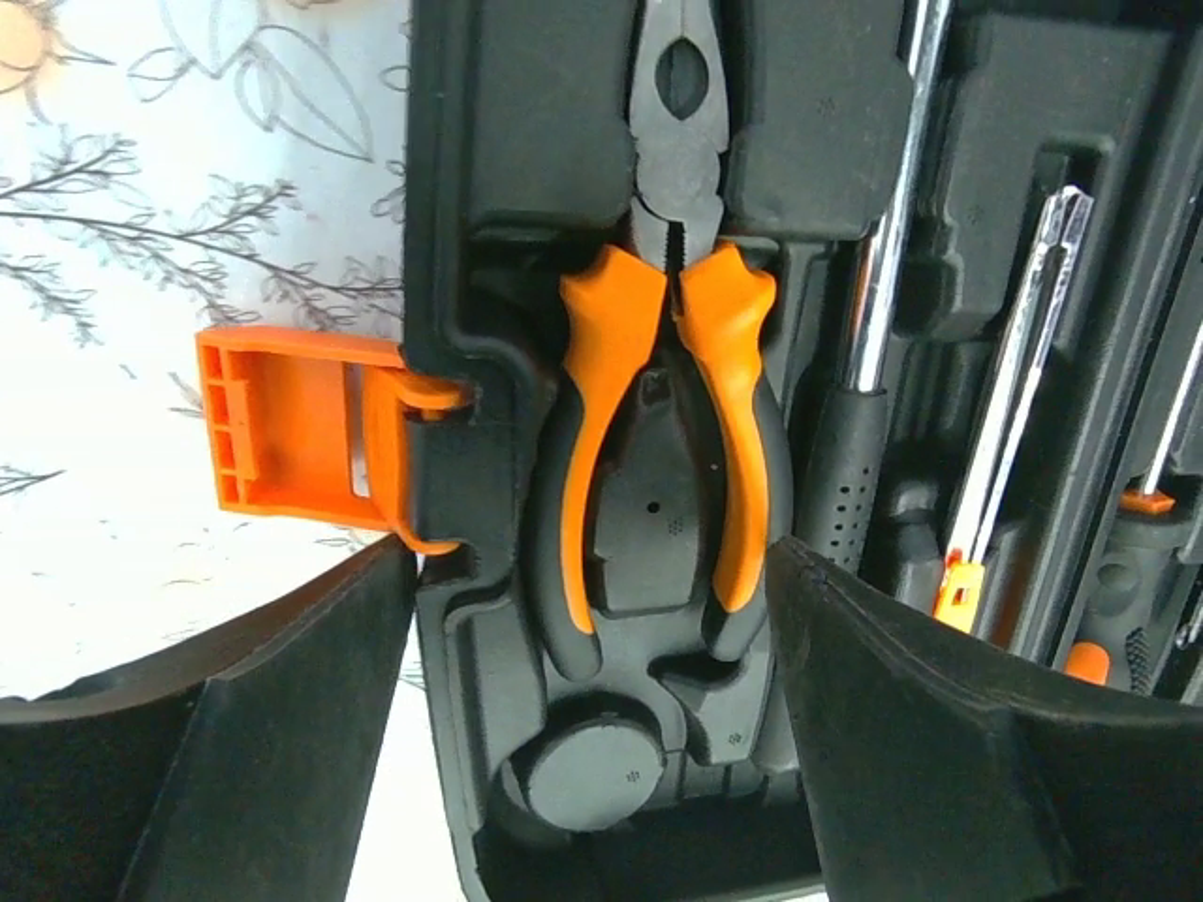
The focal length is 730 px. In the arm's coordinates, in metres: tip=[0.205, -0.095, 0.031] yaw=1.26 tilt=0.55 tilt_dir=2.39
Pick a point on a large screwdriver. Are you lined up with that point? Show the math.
Large screwdriver: at (837, 487)
Where the gripper would land: (587, 552)
Gap right in the picture ≈ 0.056 m
Gap up in the picture ≈ 0.009 m
Picture right, in the arm's axes = (cos(yaw), sin(yaw)) = (cos(1.26), sin(1.26)) = (0.306, 0.952)
Picture up, in the arm's axes = (-sin(yaw), cos(yaw)) = (-0.952, 0.306)
Move = gap right × picture right + gap up × picture up = 0.056 × (0.306, 0.952) + 0.009 × (-0.952, 0.306) = (0.009, 0.056) m
Goal = tip + move = (0.205, -0.095) + (0.009, 0.056) = (0.214, -0.039) m
Length of the move = √(0.009² + 0.056²) = 0.057 m
Lined up (within 0.02 m)? 0.057 ≥ 0.02, so no
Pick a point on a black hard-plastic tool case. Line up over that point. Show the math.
Black hard-plastic tool case: at (658, 778)
Where the gripper would land: (587, 552)
Gap right in the picture ≈ 0.019 m
Gap up in the picture ≈ -0.070 m
Picture right, in the arm's axes = (cos(yaw), sin(yaw)) = (cos(1.26), sin(1.26)) = (0.306, 0.952)
Picture up, in the arm's axes = (-sin(yaw), cos(yaw)) = (-0.952, 0.306)
Move = gap right × picture right + gap up × picture up = 0.019 × (0.306, 0.952) + (-0.070) × (-0.952, 0.306) = (0.072, -0.003) m
Goal = tip + move = (0.205, -0.095) + (0.072, -0.003) = (0.277, -0.098) m
Length of the move = √(0.072² + (-0.003)²) = 0.072 m
Lined up already (within 0.02 m)? 0.072 ≥ 0.02, so no
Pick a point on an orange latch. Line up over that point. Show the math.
Orange latch: at (307, 408)
Where the gripper would land: (587, 552)
Gap right in the picture ≈ -0.051 m
Gap up in the picture ≈ 0.029 m
Picture right, in the arm's axes = (cos(yaw), sin(yaw)) = (cos(1.26), sin(1.26)) = (0.306, 0.952)
Picture up, in the arm's axes = (-sin(yaw), cos(yaw)) = (-0.952, 0.306)
Move = gap right × picture right + gap up × picture up = -0.051 × (0.306, 0.952) + 0.029 × (-0.952, 0.306) = (-0.043, -0.040) m
Goal = tip + move = (0.205, -0.095) + (-0.043, -0.040) = (0.162, -0.135) m
Length of the move = √((-0.043)² + (-0.040)²) = 0.059 m
Lined up already (within 0.02 m)? 0.059 ≥ 0.02, so no
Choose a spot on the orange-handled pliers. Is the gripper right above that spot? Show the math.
Orange-handled pliers: at (615, 299)
Where the gripper would land: (587, 552)
Gap right in the picture ≈ 0.005 m
Gap up in the picture ≈ 0.051 m
Picture right, in the arm's axes = (cos(yaw), sin(yaw)) = (cos(1.26), sin(1.26)) = (0.306, 0.952)
Picture up, in the arm's axes = (-sin(yaw), cos(yaw)) = (-0.952, 0.306)
Move = gap right × picture right + gap up × picture up = 0.005 × (0.306, 0.952) + 0.051 × (-0.952, 0.306) = (-0.047, 0.020) m
Goal = tip + move = (0.205, -0.095) + (-0.047, 0.020) = (0.158, -0.075) m
Length of the move = √((-0.047)² + 0.020²) = 0.051 m
Lined up (within 0.02 m)? 0.051 ≥ 0.02, so no
